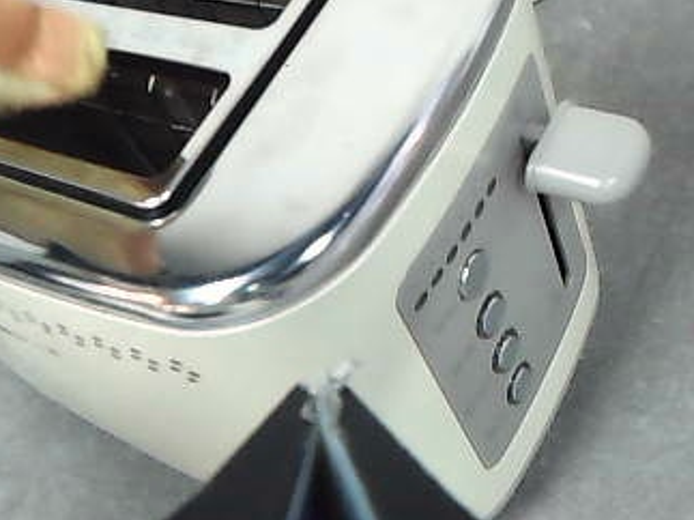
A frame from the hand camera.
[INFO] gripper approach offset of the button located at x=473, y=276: 5 inches
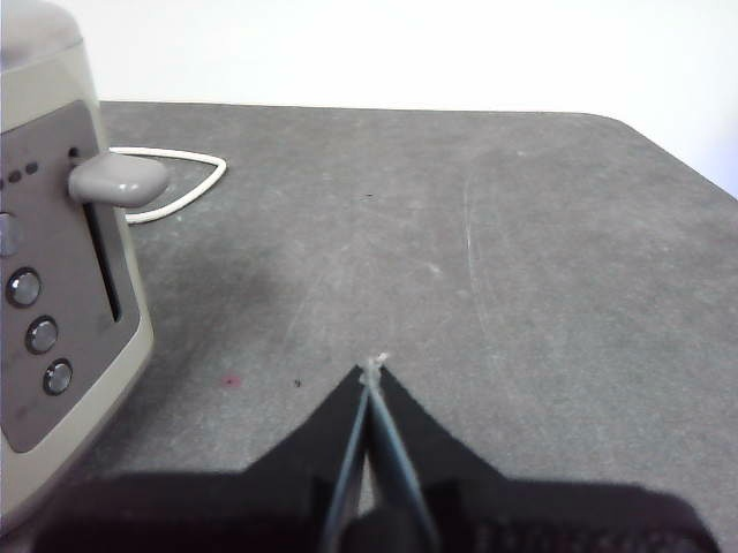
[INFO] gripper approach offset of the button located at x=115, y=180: 3 inches
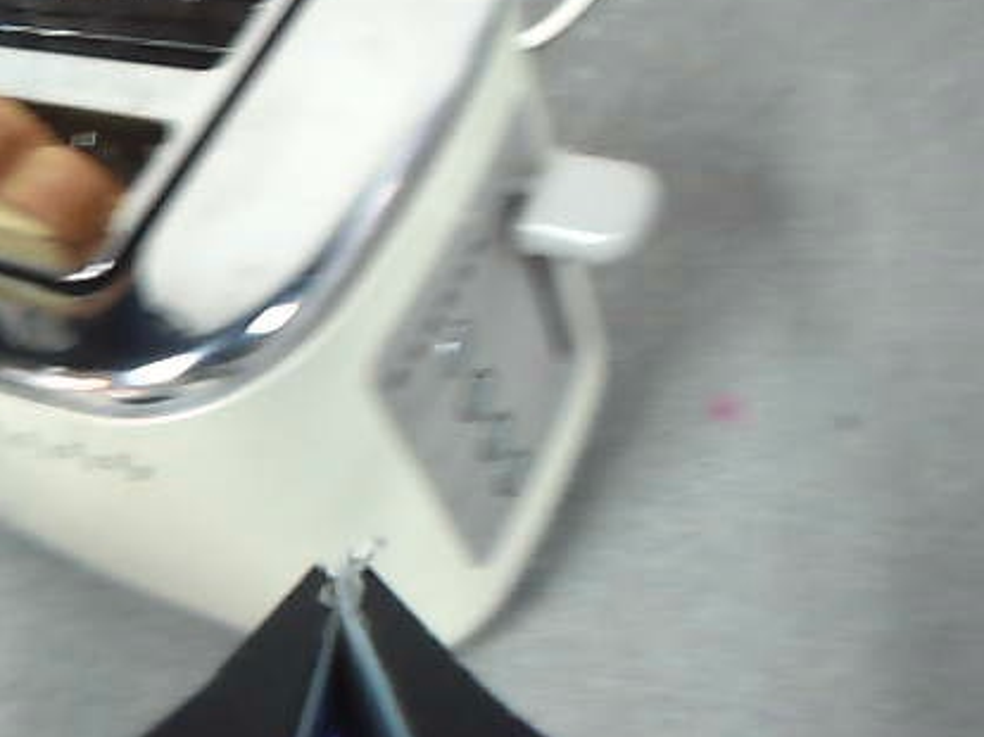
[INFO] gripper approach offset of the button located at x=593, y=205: 5 inches
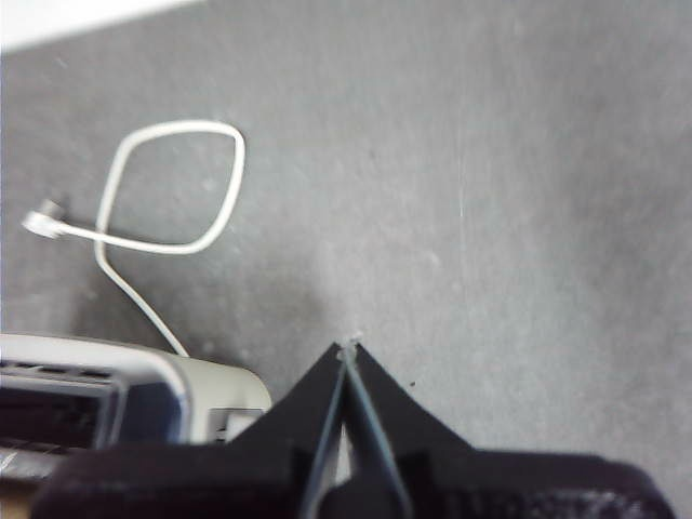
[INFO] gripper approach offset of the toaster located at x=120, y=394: 6 inches
